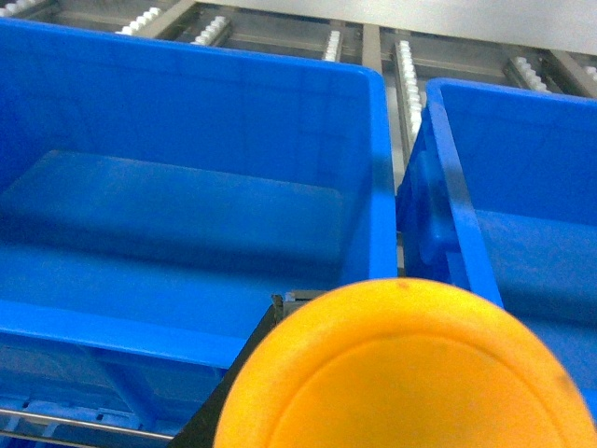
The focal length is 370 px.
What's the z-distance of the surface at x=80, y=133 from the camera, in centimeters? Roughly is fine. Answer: 47 centimeters
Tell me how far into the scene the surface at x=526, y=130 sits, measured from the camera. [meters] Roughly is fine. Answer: 0.40 meters
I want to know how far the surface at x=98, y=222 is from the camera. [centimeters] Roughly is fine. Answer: 42 centimeters
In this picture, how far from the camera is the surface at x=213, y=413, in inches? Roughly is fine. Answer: 3 inches
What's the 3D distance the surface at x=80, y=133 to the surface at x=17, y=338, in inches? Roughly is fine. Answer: 15 inches
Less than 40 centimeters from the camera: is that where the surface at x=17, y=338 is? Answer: yep
